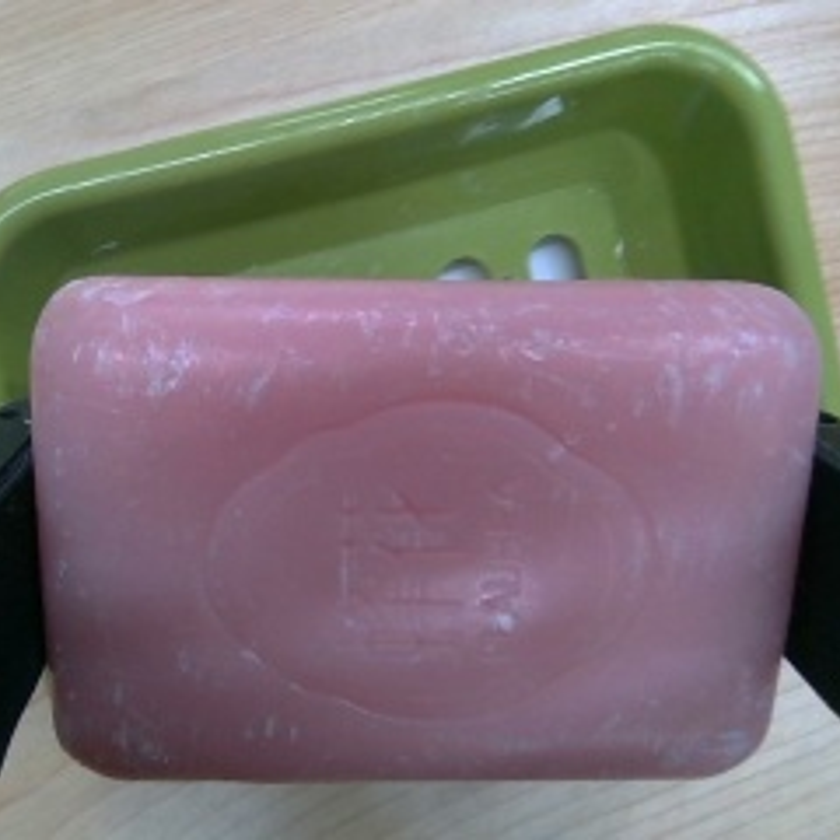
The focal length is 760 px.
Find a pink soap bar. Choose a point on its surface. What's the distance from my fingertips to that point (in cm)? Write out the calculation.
Where the fingertips would meet: pixel (390, 434), depth ≈ 11.2 cm
Pink soap bar: pixel (421, 498), depth ≈ 7.3 cm
Forward = object depth - fingertip depth = 7.3 - 11.2 = -3.9 cm
Right of the fingertips ≈ 0.0 cm
Down from the fingertips ≈ 0.6 cm
Straight-line distance = sqrt(forward^2 + right^2 + down^2) = sqrt((-3.9)^2 + 0.0^2 + 0.6^2) = 3.9 cm
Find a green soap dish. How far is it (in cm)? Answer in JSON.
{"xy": [607, 141], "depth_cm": 13.1}
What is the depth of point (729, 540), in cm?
7.5
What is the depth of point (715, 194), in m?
0.123
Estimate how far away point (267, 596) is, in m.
0.075
